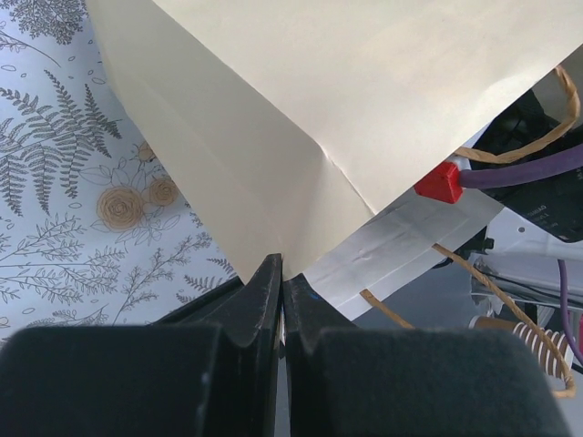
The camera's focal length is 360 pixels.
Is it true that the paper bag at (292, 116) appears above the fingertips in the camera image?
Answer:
yes
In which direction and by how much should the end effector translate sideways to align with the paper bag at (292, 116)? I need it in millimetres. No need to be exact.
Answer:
4 right
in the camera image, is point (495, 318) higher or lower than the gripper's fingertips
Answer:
lower
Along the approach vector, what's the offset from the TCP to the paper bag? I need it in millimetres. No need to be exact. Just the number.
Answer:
24
